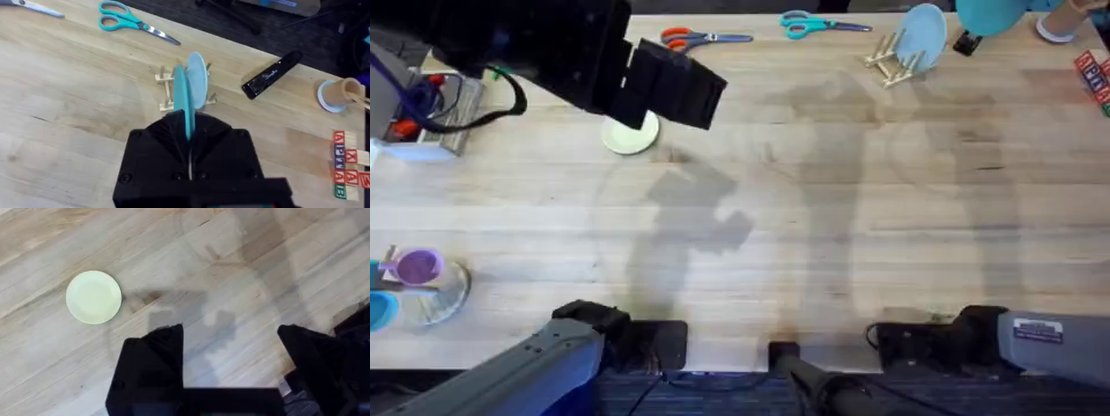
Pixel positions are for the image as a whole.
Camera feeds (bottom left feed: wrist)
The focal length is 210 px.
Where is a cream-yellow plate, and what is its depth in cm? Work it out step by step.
Location: (94, 297)
Endpoints: (66, 297), (121, 297)
Apparent size = 121 - 66 = 55 px
Real size ≈ 11.7 cm
Distance from the camera = focal length · real size / apparent size = 210 · 11.7 / 55 = 44.7 cm
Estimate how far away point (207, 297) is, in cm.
48.5
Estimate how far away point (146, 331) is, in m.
0.47
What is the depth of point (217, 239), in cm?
48.7
